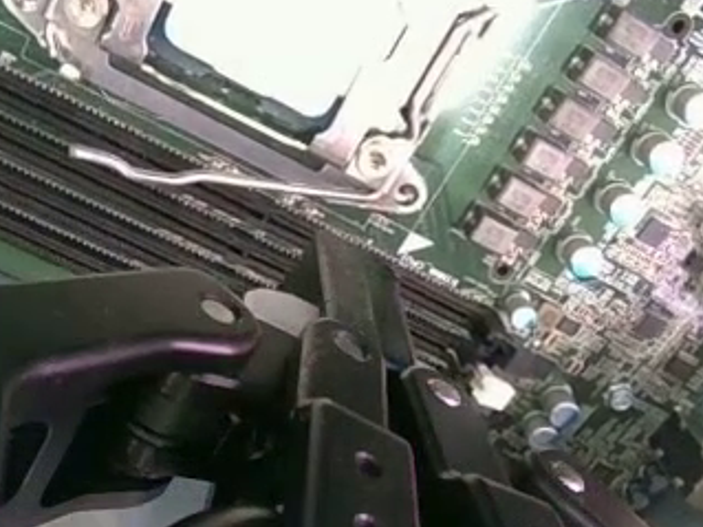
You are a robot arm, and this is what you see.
Is pixel column 371, row 131 nearer the camera than pixel column 124, row 329, or is it the reverse? Answer: pixel column 124, row 329
What's the depth to pixel column 360, row 175? Report lengths in inches. Answer: 7.9 in
I'd like the distance from the camera to pixel column 27, row 155. Report lengths in inches. Answer: 7.6 in
How far back from the lens is pixel column 296, row 364? Report lengths in inches. Answer: 4.4 in
